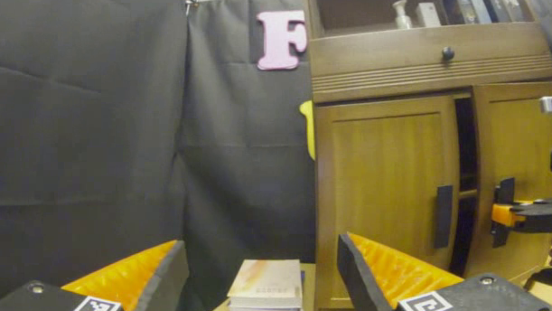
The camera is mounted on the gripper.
Where along the depth axis is the point at [153, 51], counting from the camera (cm)? Number only.
107.3
How far into the scene is the point at [206, 129], counting from the camera (cm)? Number only.
117.7
Which is closer to the camera if you compare the point at [284, 87] and the point at [405, 1]?
point at [405, 1]
Are the camera and the point at [305, 252] separated by more than 70 cm? Write 1 for yes and 0 for no.
1
Does the point at [240, 42] or the point at [412, 248] sit farther from the camera?
point at [240, 42]
